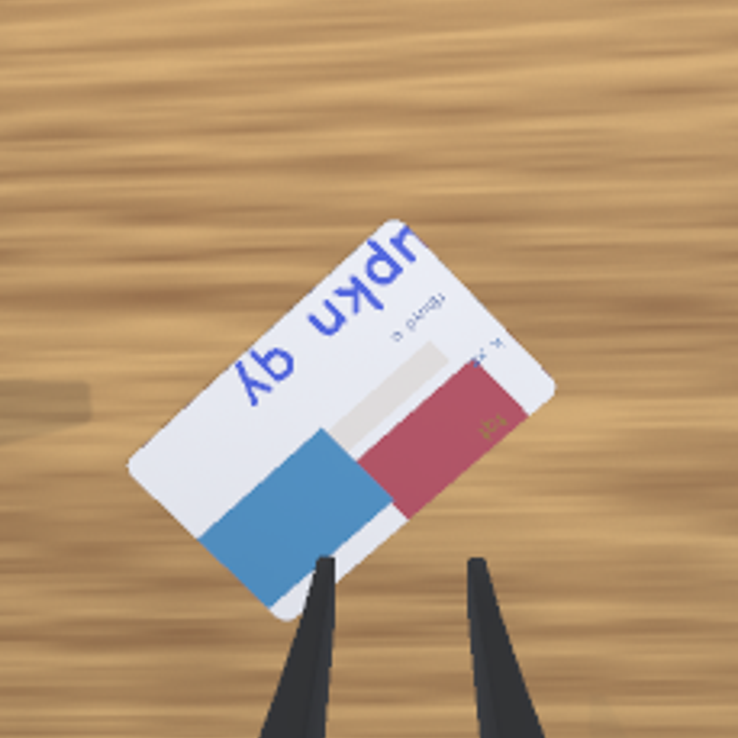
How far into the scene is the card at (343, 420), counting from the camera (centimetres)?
It's about 22.1cm away.

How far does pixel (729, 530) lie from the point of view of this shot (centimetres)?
Estimated at 22.7cm.

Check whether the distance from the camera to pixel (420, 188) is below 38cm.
yes

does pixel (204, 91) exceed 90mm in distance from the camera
yes

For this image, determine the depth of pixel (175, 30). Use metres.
Estimated at 0.193m.

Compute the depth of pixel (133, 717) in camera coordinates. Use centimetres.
Its depth is about 24.9cm.

